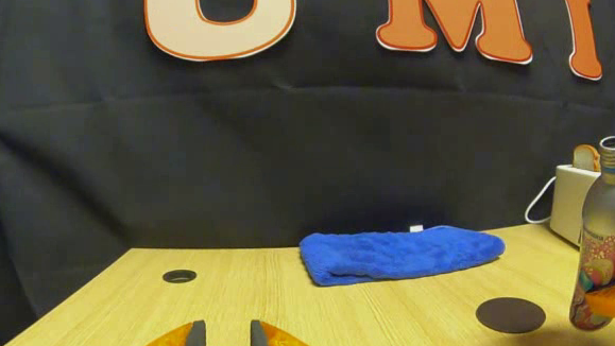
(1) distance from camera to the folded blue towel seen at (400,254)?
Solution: 0.557 m.
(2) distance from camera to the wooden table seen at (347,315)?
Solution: 0.395 m.
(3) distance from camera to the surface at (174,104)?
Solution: 0.576 m.
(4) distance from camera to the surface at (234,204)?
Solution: 0.636 m.
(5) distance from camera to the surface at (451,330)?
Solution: 0.331 m.
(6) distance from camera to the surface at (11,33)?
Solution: 0.437 m.
